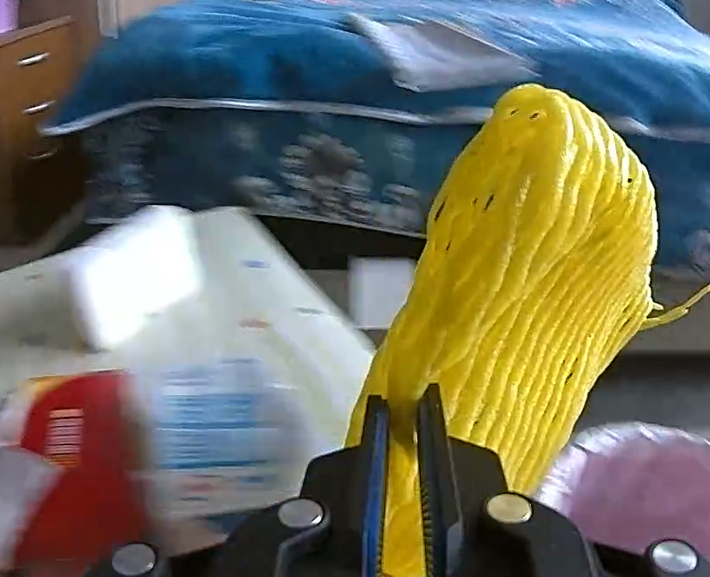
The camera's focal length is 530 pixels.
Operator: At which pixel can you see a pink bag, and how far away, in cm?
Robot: (660, 504), 47 cm
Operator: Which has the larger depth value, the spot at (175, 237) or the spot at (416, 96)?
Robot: the spot at (416, 96)
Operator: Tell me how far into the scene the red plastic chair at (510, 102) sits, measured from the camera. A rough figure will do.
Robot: red plastic chair not found
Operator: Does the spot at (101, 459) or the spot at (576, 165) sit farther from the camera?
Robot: the spot at (101, 459)
